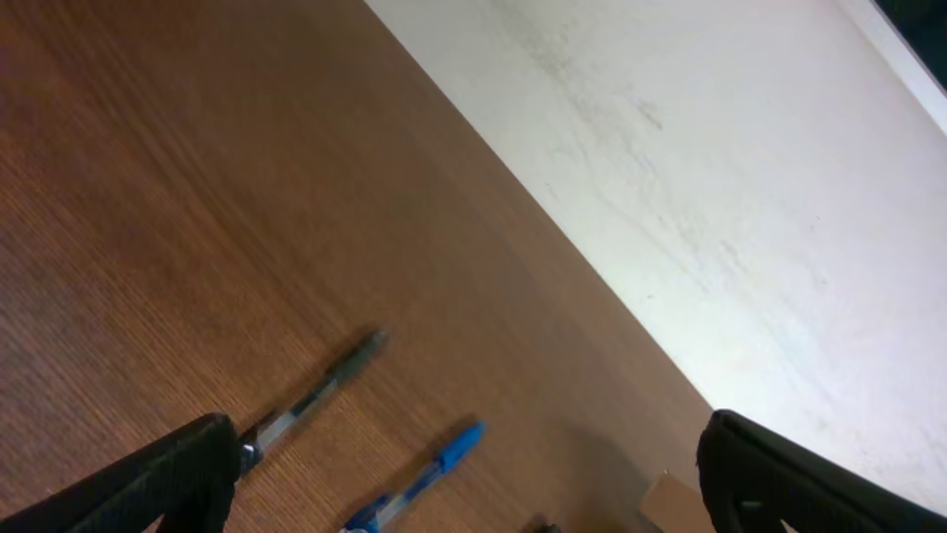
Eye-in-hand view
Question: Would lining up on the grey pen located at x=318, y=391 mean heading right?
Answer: No

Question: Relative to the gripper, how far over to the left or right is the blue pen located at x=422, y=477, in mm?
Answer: Should be 29 mm to the left.

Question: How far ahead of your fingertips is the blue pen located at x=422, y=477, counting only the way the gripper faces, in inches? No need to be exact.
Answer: Looks like 5 in.

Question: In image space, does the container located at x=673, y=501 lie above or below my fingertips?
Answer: The container located at x=673, y=501 appears below the fingertips in the shot.

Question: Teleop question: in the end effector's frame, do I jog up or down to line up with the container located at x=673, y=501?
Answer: Go down.

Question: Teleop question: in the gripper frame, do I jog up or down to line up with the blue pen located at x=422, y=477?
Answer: Move the gripper down.

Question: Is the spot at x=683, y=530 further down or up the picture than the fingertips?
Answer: The spot at x=683, y=530 is further down in the picture.

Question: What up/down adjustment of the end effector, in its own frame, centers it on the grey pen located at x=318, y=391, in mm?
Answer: Move the gripper 99 mm down.

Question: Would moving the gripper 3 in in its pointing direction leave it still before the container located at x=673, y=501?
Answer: Yes

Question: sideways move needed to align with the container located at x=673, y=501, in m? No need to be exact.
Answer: About 0.15 m to the right.

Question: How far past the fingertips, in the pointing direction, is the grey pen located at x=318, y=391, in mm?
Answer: Looks like 129 mm.

